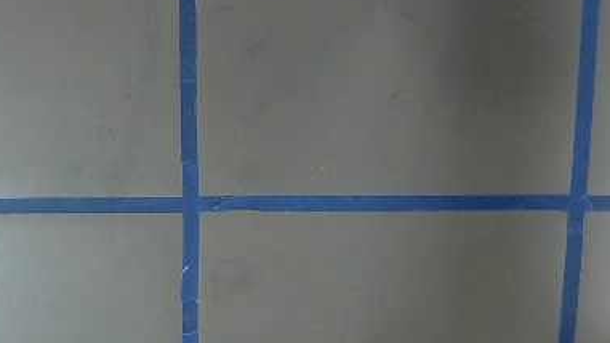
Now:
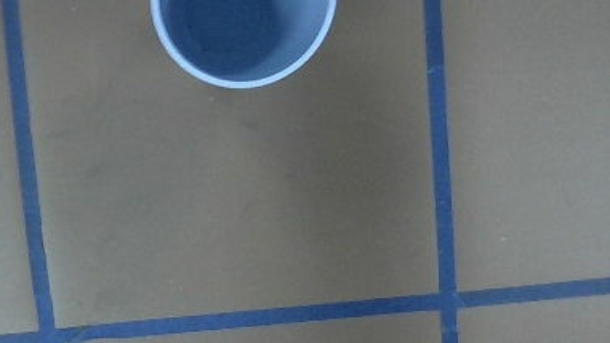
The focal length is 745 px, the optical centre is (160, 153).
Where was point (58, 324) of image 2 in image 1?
[201, 192]
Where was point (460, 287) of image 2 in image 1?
[590, 191]
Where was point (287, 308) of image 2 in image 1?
[421, 196]
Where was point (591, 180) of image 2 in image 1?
out of view
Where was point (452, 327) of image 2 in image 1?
[577, 228]
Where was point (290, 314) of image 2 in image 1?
[424, 202]
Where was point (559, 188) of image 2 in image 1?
out of view
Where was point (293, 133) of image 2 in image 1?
[448, 26]
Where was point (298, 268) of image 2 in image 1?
[437, 158]
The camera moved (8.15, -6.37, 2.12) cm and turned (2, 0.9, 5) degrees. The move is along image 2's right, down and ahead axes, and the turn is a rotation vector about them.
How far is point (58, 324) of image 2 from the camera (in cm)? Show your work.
Same point in image 1: (201, 192)
Lens distortion: small
Without the rotation = (201, 192) rotated by (-2, -0.9, -5) degrees = (194, 215)
Shift in x = 194 − 58 = 136 px
Pixels from centre = 194 − 160 = 34 px
Depth = (focal length × move right − pixels from centre × move ahead) / shift = (745 × 8.15 − 34 × 2.12) / 136 = (6071.75 − 72.08) / 136 = 5999.67 / 136 = 44.1 cm
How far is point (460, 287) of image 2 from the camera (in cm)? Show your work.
Same point in image 1: (590, 191)
Lens distortion: small
Without the rotation = (590, 191) rotated by (-2, -0.9, -5) degrees = (578, 180)
Shift in x = 578 − 460 = 118 px
Pixels from centre = 578 − 160 = 418 px
Depth = (focal length × move right − pixels from centre × move ahead) / shift = (745 × 8.15 − 418 × 2.12) / 118 = (6071.75 − 886.16) / 118 = 5185.59 / 118 = 43.9 cm
